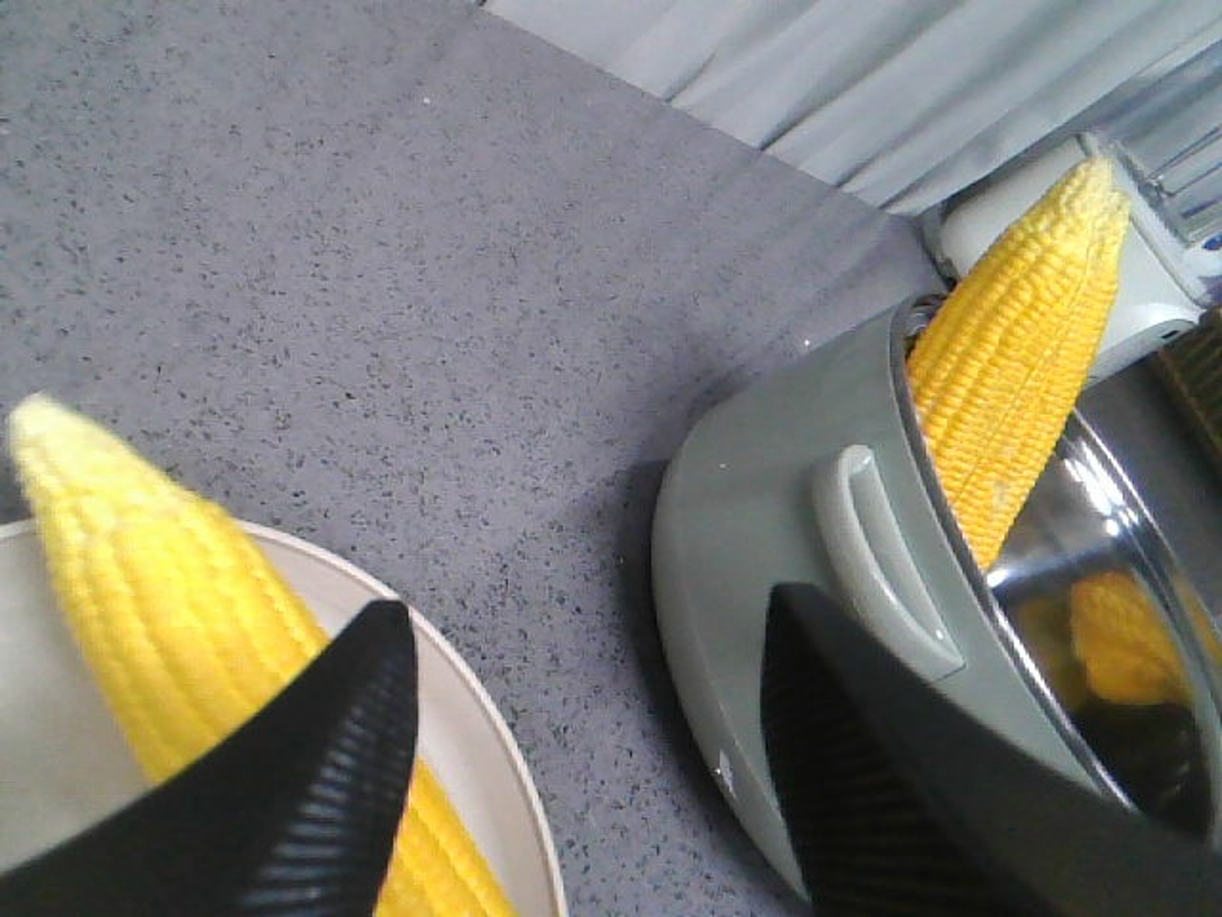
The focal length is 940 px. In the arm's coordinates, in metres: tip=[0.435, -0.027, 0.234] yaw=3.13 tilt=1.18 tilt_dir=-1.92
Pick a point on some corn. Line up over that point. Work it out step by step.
Corn: at (999, 363)
Spot straight below the gripper: (129, 897)
Error right in the image: about 0.199 m
Error up in the image: about 0.175 m
Image right, in the arm's axes = (cos(yaw), sin(yaw)) = (cos(3.13), sin(3.13)) = (-1.000, 0.012)
Image up, in the arm's axes = (-sin(yaw), cos(yaw)) = (-0.012, -1.000)
Move = error right * image right + error up * image up = 0.199 * (-1.000, 0.012) + 0.175 * (-0.012, -1.000) = (-0.201, -0.173) m
New position = tip + move = (0.435, -0.027) + (-0.201, -0.173) = (0.234, -0.200) m
Length of the move = sqrt((-0.201)^2 + (-0.173)^2) = 0.265 m
Lined up to begin with (within 0.02 m)? 0.265 >= 0.02, so no
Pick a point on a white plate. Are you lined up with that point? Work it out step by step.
White plate: at (69, 772)
Spot straight below the gripper: (129, 897)
Error right in the image: about -0.021 m
Error up in the image: about 0.022 m
Image right, in the arm's axes = (cos(yaw), sin(yaw)) = (cos(3.13), sin(3.13)) = (-1.000, 0.012)
Image up, in the arm's axes = (-sin(yaw), cos(yaw)) = (-0.012, -1.000)
Move = error right * image right + error up * image up = -0.021 * (-1.000, 0.012) + 0.022 * (-0.012, -1.000) = (0.021, -0.022) m
New position = tip + move = (0.435, -0.027) + (0.021, -0.022) = (0.456, -0.049) m
Length of the move = sqrt(0.021^2 + (-0.022)^2) = 0.030 m
Lined up (within 0.02 m)? 0.030 >= 0.02, so no
